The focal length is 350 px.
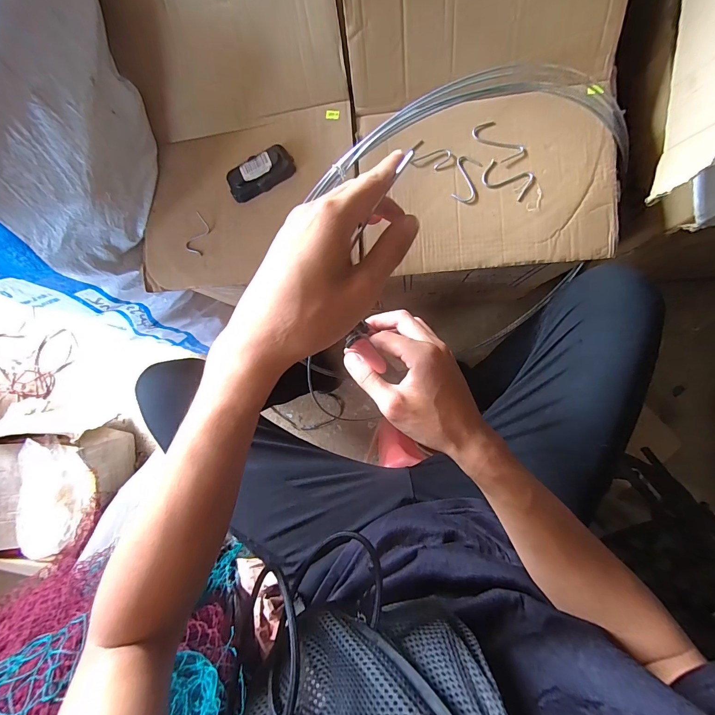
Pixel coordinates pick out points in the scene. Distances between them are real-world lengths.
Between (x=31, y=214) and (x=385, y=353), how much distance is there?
0.512m

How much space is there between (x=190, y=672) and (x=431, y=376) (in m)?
0.521

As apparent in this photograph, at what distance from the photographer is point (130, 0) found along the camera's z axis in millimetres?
490

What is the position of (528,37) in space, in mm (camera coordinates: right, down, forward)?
(236, -442, 484)

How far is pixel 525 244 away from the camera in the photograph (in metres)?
0.508

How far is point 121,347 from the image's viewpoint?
112.3 centimetres

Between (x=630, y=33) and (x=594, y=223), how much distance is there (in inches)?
13.63

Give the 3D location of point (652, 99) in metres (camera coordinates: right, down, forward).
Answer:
(0.452, -0.394, 0.537)

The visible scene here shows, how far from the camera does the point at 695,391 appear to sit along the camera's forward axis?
904 millimetres

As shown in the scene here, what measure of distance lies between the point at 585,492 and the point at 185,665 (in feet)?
1.840

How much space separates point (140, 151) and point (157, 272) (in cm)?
19.0

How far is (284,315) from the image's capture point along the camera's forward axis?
194 mm

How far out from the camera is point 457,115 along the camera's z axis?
1.727 ft

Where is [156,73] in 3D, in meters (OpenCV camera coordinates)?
(-0.310, -0.438, 0.540)

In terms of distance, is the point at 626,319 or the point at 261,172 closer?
the point at 626,319

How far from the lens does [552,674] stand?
0.787ft

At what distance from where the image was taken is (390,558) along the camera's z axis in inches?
14.92

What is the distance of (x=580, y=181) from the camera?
0.500 metres

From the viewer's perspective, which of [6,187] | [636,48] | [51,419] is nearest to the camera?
[6,187]

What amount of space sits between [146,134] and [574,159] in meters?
0.662

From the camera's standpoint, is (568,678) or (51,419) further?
(51,419)

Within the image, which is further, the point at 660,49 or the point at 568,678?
the point at 660,49

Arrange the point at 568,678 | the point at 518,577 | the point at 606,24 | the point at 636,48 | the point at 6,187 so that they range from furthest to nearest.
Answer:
1. the point at 636,48
2. the point at 606,24
3. the point at 6,187
4. the point at 518,577
5. the point at 568,678
